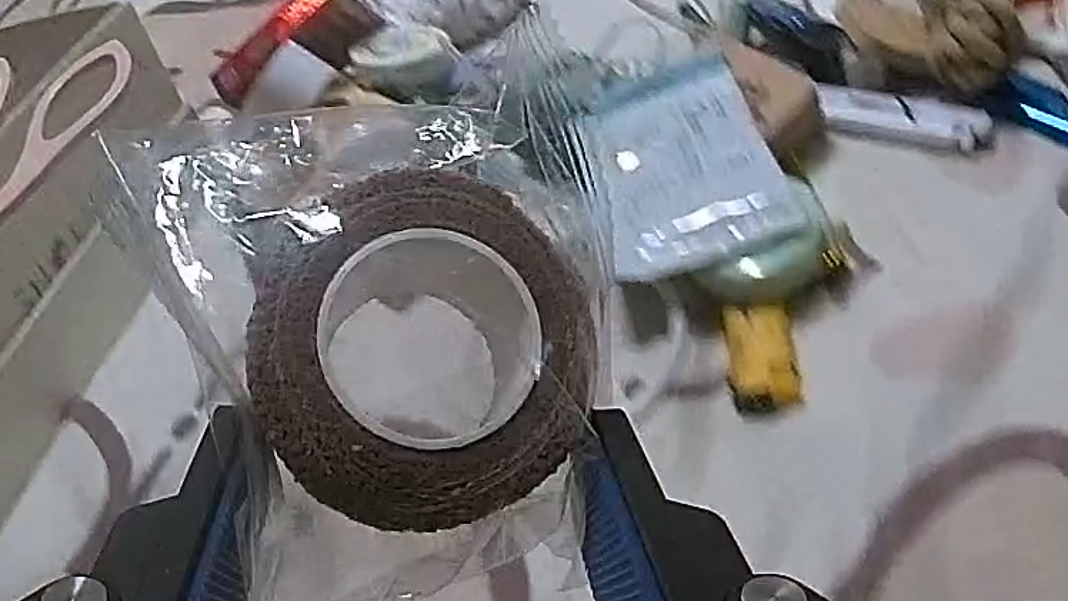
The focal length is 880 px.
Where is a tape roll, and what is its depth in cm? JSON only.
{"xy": [394, 484], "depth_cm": 10.2}
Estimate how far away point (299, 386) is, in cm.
10.6
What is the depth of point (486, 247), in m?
0.112
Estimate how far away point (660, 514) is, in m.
0.090
